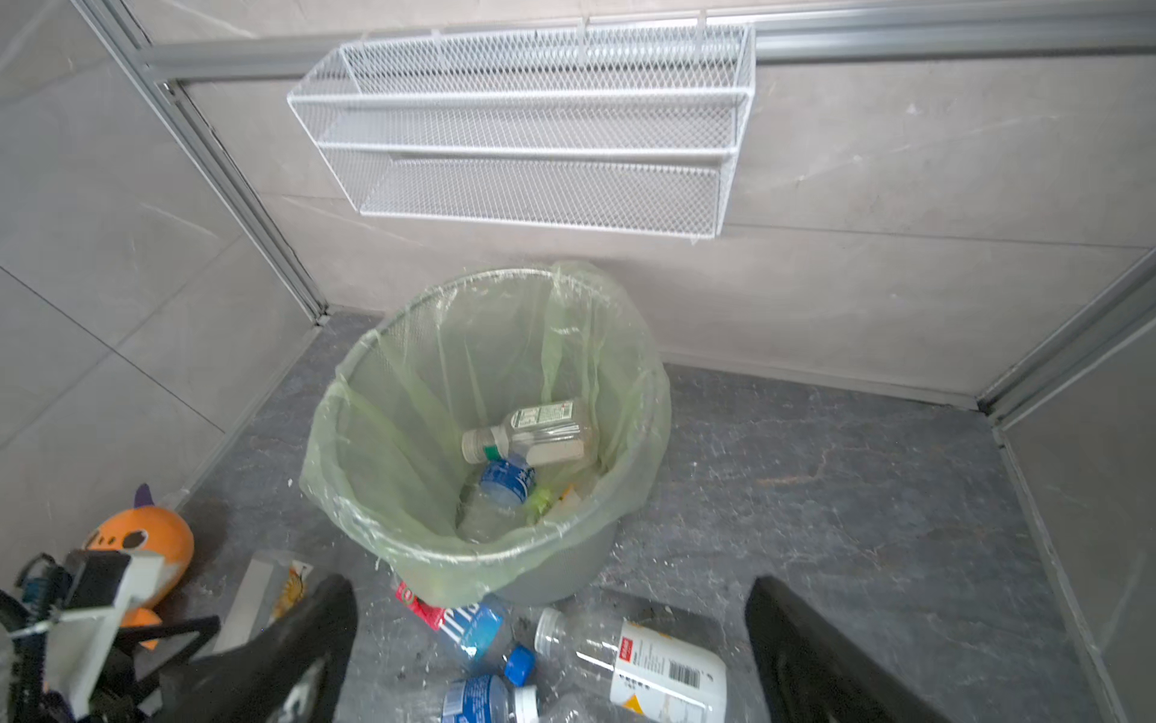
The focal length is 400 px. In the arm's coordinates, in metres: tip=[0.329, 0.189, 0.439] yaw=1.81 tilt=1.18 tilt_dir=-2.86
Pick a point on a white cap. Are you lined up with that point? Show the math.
White cap: at (548, 623)
Where the gripper would land if lowered straight down: (596, 703)
Offset right in the image ≈ -0.047 m
Offset up in the image ≈ 0.060 m
Image right, in the arm's axes = (cos(yaw), sin(yaw)) = (cos(1.81), sin(1.81)) = (-0.237, 0.972)
Image up, in the arm's axes = (-sin(yaw), cos(yaw)) = (-0.972, -0.237)
Move = offset right · image right + offset up · image up = -0.047 · (-0.237, 0.972) + 0.060 · (-0.972, -0.237) = (-0.047, -0.060) m
Target = tip + move = (0.329, 0.189) + (-0.047, -0.060) = (0.282, 0.129) m
Distance to move = √((-0.047)² + (-0.060)²) = 0.076 m
Lined up (within 0.02 m)? 0.076 ≥ 0.02, so no
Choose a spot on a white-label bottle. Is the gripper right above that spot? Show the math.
White-label bottle: at (656, 673)
Where the gripper would land if lowered straight down: (596, 703)
Offset right in the image ≈ 0.058 m
Offset up in the image ≈ 0.018 m
Image right, in the arm's axes = (cos(yaw), sin(yaw)) = (cos(1.81), sin(1.81)) = (-0.237, 0.972)
Image up, in the arm's axes = (-sin(yaw), cos(yaw)) = (-0.972, -0.237)
Move = offset right · image right + offset up · image up = 0.058 · (-0.237, 0.972) + 0.018 · (-0.972, -0.237) = (-0.031, 0.052) m
Target = tip + move = (0.329, 0.189) + (-0.031, 0.052) = (0.298, 0.241) m
Distance to move = √((-0.031)² + 0.052²) = 0.061 m
Lined up (within 0.02 m)? 0.061 ≥ 0.02, so no
